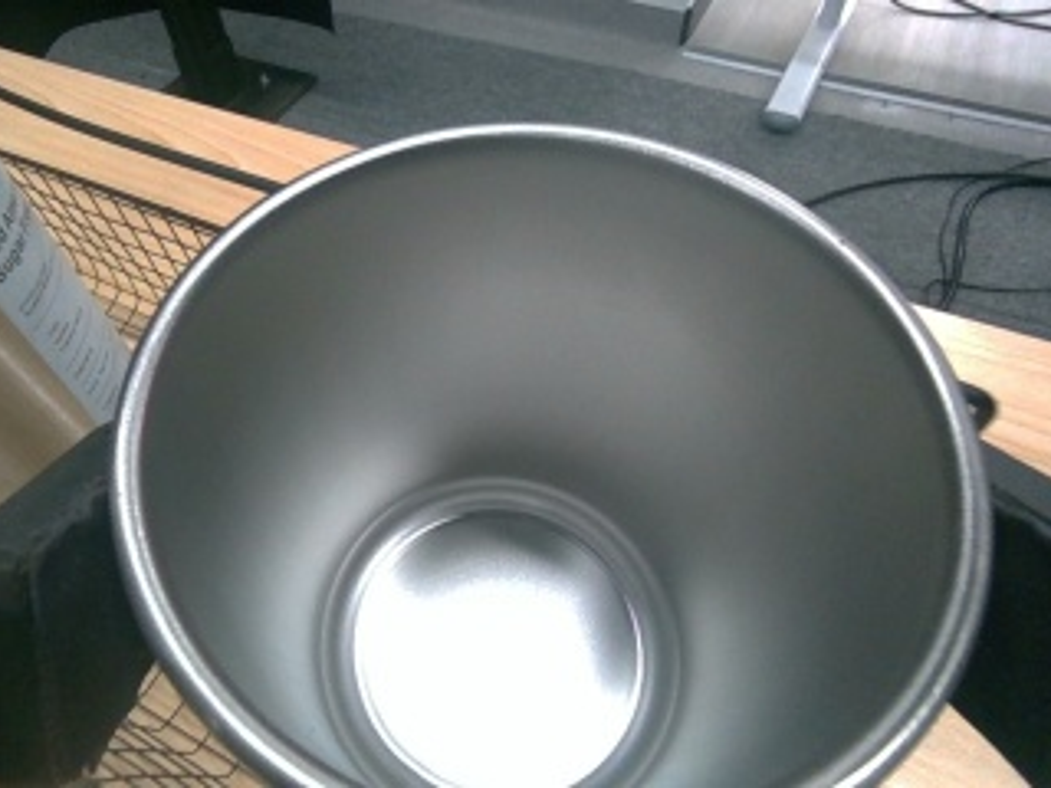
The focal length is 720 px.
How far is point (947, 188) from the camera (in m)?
1.27
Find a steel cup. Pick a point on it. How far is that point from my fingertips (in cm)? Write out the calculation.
Where the fingertips would meet: pixel (511, 435), depth ≈ 11.2 cm
Steel cup: pixel (550, 477), depth ≈ 11.4 cm
Ahead = object depth - fingertip depth = 11.4 - 11.2 = 0.2 cm
Right of the fingertips ≈ 0.6 cm
Down from the fingertips ≈ 0.7 cm
Distance = sqrt(ahead^2 + right^2 + down^2) = sqrt(0.2^2 + 0.6^2 + 0.7^2) = 0.9 cm
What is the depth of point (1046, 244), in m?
1.18
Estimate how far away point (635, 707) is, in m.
0.10
